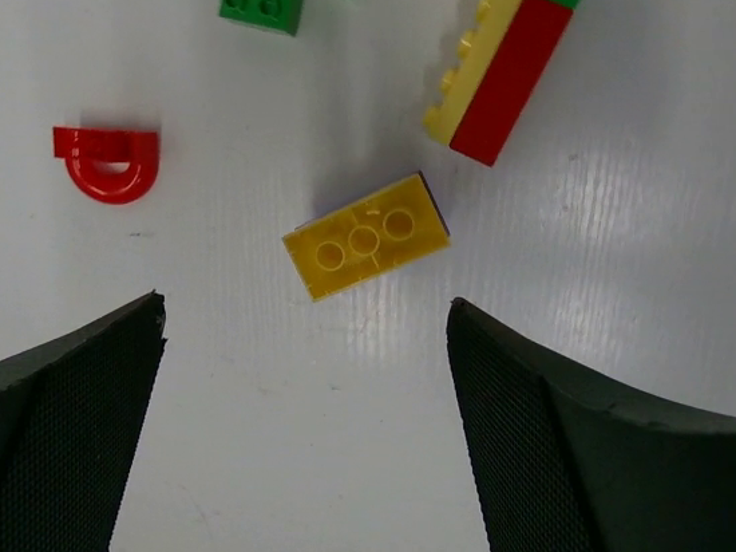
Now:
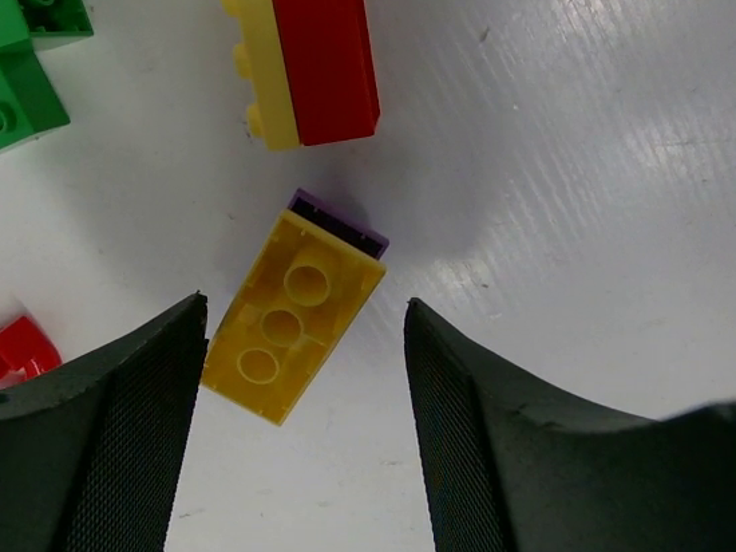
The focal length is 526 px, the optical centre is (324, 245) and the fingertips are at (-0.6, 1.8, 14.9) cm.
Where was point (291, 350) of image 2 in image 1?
[357, 257]
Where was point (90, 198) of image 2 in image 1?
[268, 89]
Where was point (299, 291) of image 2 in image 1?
[390, 226]
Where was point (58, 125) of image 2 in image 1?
[290, 34]
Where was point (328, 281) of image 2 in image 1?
[412, 231]
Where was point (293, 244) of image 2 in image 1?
[408, 196]
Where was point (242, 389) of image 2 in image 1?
[309, 265]
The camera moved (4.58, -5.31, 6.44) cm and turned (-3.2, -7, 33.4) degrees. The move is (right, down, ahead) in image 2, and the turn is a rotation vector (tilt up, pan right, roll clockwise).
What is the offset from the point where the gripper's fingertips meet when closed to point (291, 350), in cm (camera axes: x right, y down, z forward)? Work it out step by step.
Match in image 1: (357, 257)
Lens distortion: small
Without the rotation = (357, 257) rotated by (3.2, 7, -33.4) degrees = (412, 190)
Shift in y = 190 - 350 = -160 px
Pixels from centre = 190 - 245 = -55 px
Depth = (focal length × move down - pixels from centre × move ahead) / shift = (526 × (-5.31) - (-55) × 6.44) / (-160) = (-2793.06 - (-354.2)) / (-160) = -2438.86 / (-160) = 15.2 cm
Right of the camera = (x - centre x) × depth / focal length = (291 - 324) × 15.2 / 526 = -1.0 cm
Down from the camera = (y - centre y) × depth / focal length = (350 - 245) × 15.2 / 526 = 3.0 cm
Offset = (right, down, depth) - fingertips = (-1.0, 3.0, 15.2) - (-0.6, 1.8, 14.9) = (-0.4, 1.2, 0.3) cm
Between the fingers? maybe
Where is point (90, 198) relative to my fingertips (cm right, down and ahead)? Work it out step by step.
Match in image 1: (268, 89)
Lens distortion: small
Without the rotation = (268, 89) rotated by (3.2, 7, -33.4) degrees = (244, 100)
Shift in x = 244 - 90 = 154 px
Pixels from centre = 244 - 324 = -80 px
Depth = (focal length × move right - pixels from centre × move ahead) / shift = (526 × 4.58 - (-80) × 6.44) / 154 = (2409.08 - (-515.2)) / 154 = 2924.28 / 154 = 19.0 cm
Right of the camera = (x - centre x) × depth / focal length = (90 - 324) × 19.0 / 526 = -8.5 cm
Down from the camera = (y - centre y) × depth / focal length = (198 - 245) × 19.0 / 526 = -1.7 cm
Offset = (right, down, depth) - fingertips = (-8.5, -1.7, 19.0) - (-0.6, 1.8, 14.9) = (-7.9, -3.5, 4.1) cm
Between the fingers? no
